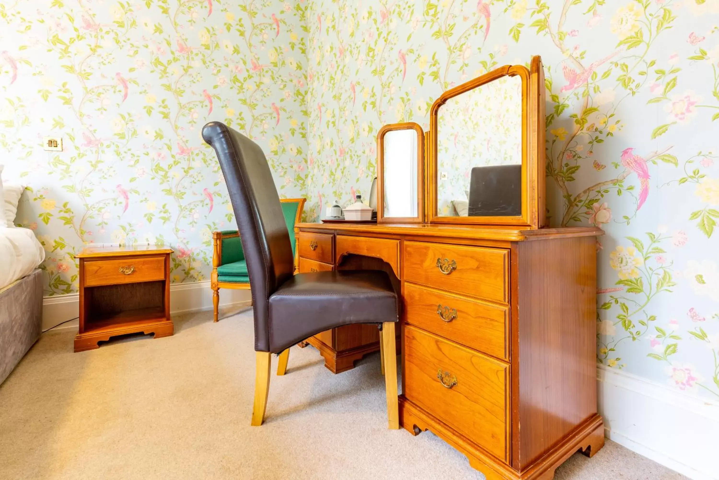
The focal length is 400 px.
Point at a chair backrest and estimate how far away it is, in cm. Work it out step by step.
Location: (254, 219)
Opposite edges: (234, 130), (269, 348)
Size in pixels = √((269 - 234)² + (348 - 130)²) = 221 px
Physical size ≈ 76.0 cm
Depth = focal length × physical size / size in pixels = 400 × 76.0 / 221 = 137.6 cm
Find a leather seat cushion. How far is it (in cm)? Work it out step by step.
Location: (328, 304)
Opposite edges: (270, 317), (392, 287)
Size in pixels = √((392 - 270)² + (317 - 287)²) = 126 px
Physical size ≈ 43.6 cm
Depth = focal length × physical size / size in pixels = 400 × 43.6 / 126 = 138.4 cm
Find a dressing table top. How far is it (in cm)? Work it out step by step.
Location: (456, 230)
Opposite edges: (297, 225), (603, 234)
Size in pixels = √((603 - 297)² + (234 - 225)²) = 306 px
Physical size ≈ 91.1 cm
Depth = focal length × physical size / size in pixels = 400 × 91.1 / 306 = 119.1 cm
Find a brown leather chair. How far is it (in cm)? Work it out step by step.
Location: (286, 290)
Opposite edges: (206, 126), (390, 426)
Size in pixels = √((390 - 206)² + (426 - 126)²) = 352 px
Physical size ≈ 121.8 cm
Depth = focal length × physical size / size in pixels = 400 × 121.8 / 352 = 138.4 cm
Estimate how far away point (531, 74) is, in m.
1.273
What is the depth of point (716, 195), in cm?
114.8
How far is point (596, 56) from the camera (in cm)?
136.3
